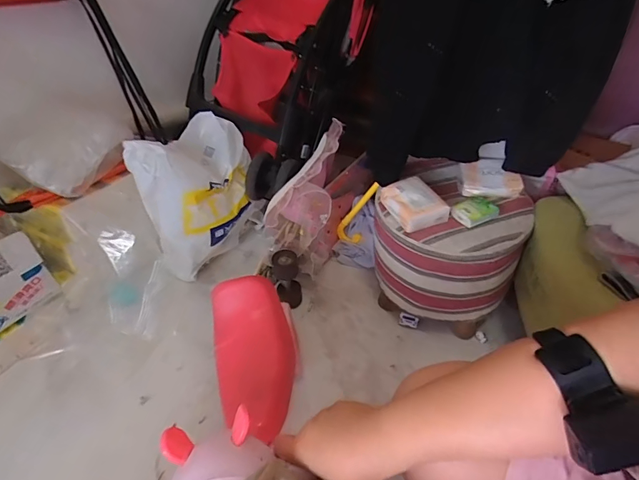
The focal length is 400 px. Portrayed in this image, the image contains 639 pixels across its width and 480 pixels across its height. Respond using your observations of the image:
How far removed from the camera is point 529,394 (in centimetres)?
30.3

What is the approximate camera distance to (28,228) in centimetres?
96.0

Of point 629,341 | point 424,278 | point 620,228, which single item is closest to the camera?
point 629,341

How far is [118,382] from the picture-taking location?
34.52 inches

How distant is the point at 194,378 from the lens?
86.0 cm

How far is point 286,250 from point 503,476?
2.142 ft

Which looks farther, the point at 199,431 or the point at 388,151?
the point at 388,151

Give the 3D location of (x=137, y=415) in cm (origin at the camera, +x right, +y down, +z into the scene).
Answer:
(-36.0, 34.8, 80.7)

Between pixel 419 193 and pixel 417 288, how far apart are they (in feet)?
0.619

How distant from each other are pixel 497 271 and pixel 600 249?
16.8 centimetres

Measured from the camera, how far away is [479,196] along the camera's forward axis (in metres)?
0.786

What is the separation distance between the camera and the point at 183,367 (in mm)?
881

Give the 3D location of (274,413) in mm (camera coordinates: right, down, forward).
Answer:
(-59, 229, 535)

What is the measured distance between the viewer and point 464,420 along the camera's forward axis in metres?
0.313

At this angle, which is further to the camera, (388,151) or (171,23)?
(388,151)

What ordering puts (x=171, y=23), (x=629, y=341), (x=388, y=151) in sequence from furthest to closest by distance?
(x=388, y=151)
(x=171, y=23)
(x=629, y=341)

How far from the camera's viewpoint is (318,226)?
0.947 meters

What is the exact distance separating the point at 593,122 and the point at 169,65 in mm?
1212

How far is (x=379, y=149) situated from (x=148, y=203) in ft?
2.667

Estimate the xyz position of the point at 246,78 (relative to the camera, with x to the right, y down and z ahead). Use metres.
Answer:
(-0.202, -0.453, 1.130)

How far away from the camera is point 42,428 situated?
0.803m

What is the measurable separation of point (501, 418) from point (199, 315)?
2.844 feet

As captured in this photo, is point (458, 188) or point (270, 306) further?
point (458, 188)
